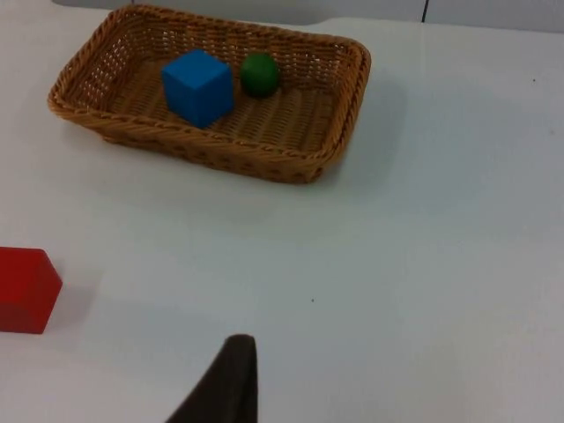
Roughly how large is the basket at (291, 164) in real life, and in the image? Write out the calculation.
Actual span ~ 30.3 cm
Edges: (64, 68), (357, 117)
Span in pixels = sqrt((357 - 64)**2 + (117 - 68)**2) = 297 px
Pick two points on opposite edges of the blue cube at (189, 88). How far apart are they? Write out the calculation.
Actual span ~ 7.1 cm
Edges: (164, 90), (231, 85)
Span in pixels = sqrt((231 - 164)**2 + (90 - 85)**2) = 67 px
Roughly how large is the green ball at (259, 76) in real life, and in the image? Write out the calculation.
Actual span ~ 4.8 cm
Edges: (259, 52), (259, 98)
Span in pixels = 98 - 52 = 46 px
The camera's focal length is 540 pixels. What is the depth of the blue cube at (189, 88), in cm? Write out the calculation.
Distance = focal length * actual span / span in pixels = 540 * 7.1 / 67 = 57.2 cm
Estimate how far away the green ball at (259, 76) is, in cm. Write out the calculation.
Distance = focal length * actual span / span in pixels = 540 * 4.8 / 46 = 56.3 cm
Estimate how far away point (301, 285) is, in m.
0.454
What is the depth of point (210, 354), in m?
0.412
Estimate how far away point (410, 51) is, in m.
0.688
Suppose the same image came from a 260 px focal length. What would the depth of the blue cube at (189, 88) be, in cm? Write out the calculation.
Distance = focal length * actual span / span in pixels = 260 * 7.1 / 67 = 27.6 cm
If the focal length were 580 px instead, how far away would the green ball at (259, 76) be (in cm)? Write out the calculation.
Distance = focal length * actual span / span in pixels = 580 * 4.8 / 46 = 60.5 cm
